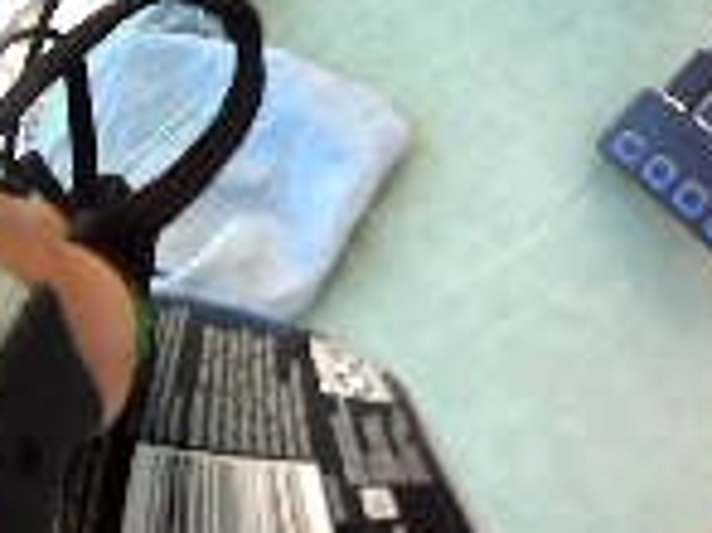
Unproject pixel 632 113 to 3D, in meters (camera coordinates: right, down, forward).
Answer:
(0.110, -0.072, 0.135)

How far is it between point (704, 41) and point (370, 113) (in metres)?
0.19

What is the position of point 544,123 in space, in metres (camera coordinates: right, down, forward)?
(0.084, -0.072, 0.170)

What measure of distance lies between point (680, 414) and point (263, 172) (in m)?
0.24

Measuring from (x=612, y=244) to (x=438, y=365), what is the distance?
101 mm

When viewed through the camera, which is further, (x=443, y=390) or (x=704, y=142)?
(x=443, y=390)

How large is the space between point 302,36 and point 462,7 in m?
0.10

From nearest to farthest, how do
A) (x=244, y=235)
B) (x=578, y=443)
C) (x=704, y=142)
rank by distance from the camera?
(x=704, y=142) < (x=578, y=443) < (x=244, y=235)

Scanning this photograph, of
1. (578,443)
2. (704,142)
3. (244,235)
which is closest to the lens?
(704,142)

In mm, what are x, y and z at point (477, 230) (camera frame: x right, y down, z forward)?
(55, -17, 178)

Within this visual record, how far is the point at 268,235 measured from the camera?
199 mm

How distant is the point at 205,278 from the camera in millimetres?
192

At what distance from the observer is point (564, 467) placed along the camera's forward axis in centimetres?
15.5

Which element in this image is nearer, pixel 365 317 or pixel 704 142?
pixel 704 142

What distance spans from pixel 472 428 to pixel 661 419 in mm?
95

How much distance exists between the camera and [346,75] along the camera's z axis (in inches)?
8.41

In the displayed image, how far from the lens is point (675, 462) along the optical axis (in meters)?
0.13

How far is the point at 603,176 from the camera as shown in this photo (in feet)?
0.52

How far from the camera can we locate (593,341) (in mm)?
154

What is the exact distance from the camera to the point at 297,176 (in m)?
0.20

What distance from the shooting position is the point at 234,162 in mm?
211

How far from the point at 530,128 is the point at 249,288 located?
6.01 inches
